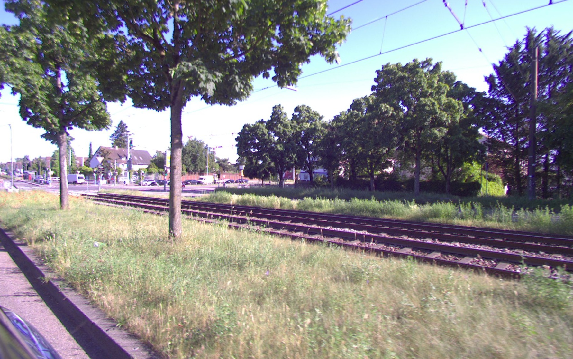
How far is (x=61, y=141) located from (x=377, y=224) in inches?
522

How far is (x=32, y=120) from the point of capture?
49.5 feet

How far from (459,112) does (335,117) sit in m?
24.8

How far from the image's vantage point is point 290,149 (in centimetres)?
4236

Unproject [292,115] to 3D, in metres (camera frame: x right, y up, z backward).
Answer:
(0.95, 9.82, -50.91)

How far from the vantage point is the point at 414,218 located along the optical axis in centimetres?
1166

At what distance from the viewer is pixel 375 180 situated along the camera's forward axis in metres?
46.2

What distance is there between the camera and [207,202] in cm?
2127

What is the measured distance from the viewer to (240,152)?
145 feet

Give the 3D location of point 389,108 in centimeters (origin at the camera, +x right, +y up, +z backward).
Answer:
(839, 560, -2603)

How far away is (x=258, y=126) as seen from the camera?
143 ft

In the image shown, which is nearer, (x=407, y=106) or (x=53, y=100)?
(x=53, y=100)

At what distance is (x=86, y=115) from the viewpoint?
13613 millimetres

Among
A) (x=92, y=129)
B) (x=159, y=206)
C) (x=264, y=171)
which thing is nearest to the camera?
(x=92, y=129)

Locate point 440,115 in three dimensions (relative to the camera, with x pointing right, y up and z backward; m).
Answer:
(12.13, 4.92, -25.19)

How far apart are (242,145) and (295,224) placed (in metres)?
34.4

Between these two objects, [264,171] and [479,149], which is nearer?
[479,149]

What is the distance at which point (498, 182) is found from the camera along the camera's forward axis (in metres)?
42.9

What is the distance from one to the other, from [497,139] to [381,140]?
16.2 meters

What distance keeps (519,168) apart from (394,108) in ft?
58.2

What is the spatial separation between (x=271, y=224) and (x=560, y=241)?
8.02 metres

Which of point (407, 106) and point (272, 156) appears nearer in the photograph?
point (407, 106)

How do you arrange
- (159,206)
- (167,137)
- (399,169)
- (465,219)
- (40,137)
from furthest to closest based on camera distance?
(399,169) > (159,206) > (40,137) > (465,219) > (167,137)
